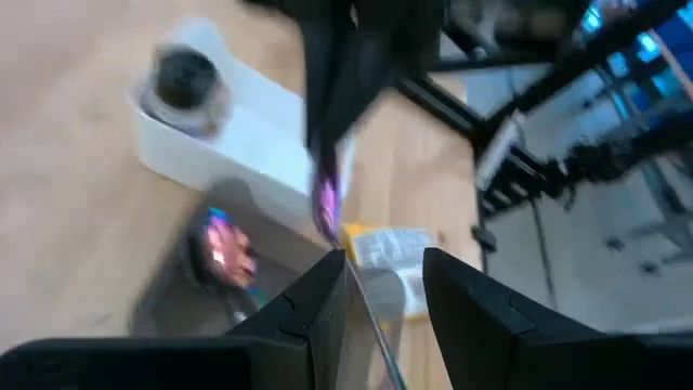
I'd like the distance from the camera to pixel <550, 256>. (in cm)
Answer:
244.7 centimetres.
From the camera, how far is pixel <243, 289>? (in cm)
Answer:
31.4 centimetres.
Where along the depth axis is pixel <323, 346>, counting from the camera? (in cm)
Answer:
6.9 centimetres.
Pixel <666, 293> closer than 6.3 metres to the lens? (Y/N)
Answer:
Y.
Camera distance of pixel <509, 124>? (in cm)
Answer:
63.4 centimetres.
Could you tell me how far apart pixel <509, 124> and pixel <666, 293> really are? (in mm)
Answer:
3978 millimetres.
